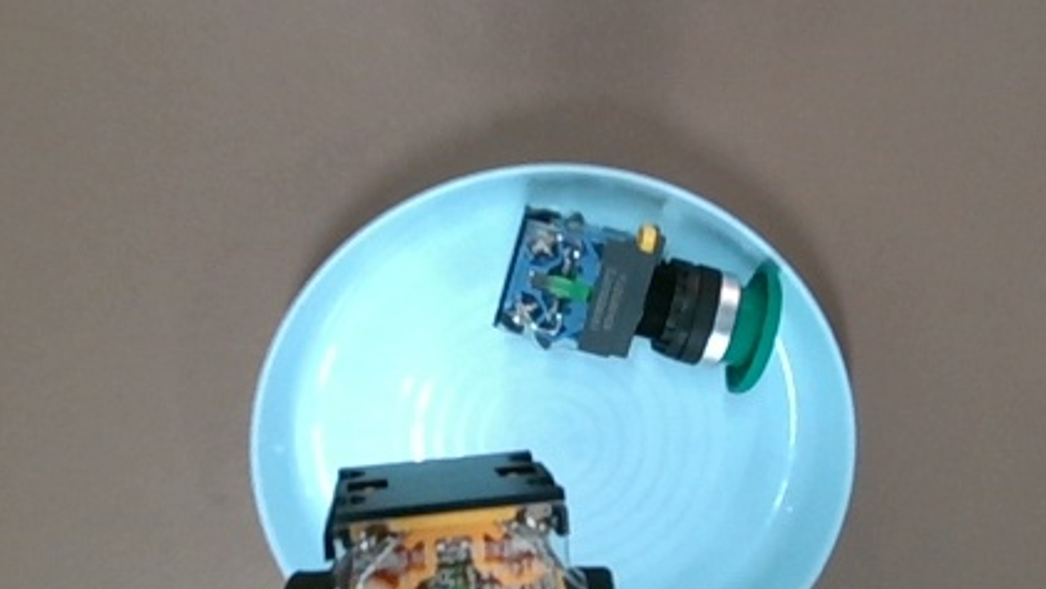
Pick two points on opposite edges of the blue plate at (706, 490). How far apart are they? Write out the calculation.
True size ≈ 17.9 cm
Edge pixels: (281, 327), (852, 470)
Size in pixels = √((852 − 281)² + (470 − 327)²) = 589 px
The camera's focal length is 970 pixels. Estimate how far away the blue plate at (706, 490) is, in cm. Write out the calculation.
Depth = focal length × true size / size in pixels = 970 × 17.9 / 589 = 29.5 cm
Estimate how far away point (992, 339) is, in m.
0.30
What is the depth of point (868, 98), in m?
0.28
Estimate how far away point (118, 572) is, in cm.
32.5
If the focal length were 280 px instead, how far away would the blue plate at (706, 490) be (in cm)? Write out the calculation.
Depth = focal length × true size / size in pixels = 280 × 17.9 / 589 = 8.5 cm
